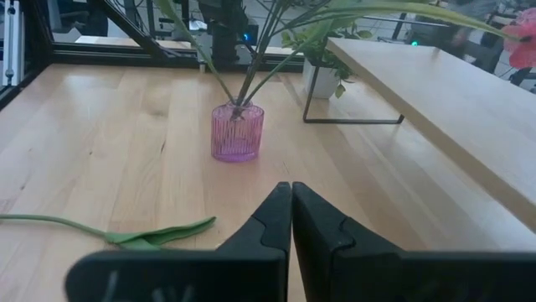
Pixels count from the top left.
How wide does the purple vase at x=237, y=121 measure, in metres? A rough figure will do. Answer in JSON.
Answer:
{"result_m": 0.06}
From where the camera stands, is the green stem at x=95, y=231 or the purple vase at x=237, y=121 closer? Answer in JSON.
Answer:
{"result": "green stem"}
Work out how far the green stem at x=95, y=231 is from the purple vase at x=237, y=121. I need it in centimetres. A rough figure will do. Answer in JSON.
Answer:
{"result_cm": 18}
